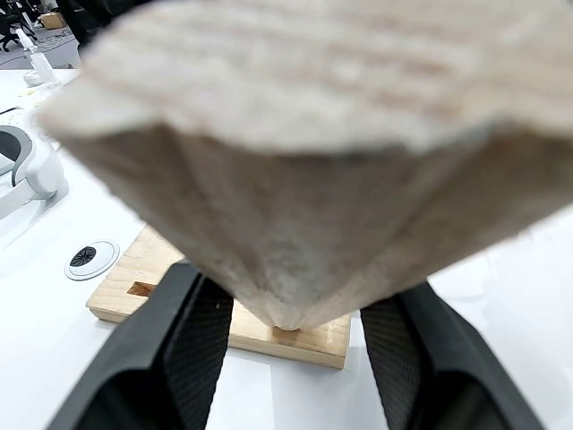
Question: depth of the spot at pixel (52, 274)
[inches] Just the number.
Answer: 11.0

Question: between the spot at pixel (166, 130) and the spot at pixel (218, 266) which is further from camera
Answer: spot at pixel (218, 266)

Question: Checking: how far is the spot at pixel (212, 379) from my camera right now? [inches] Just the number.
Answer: 3.0

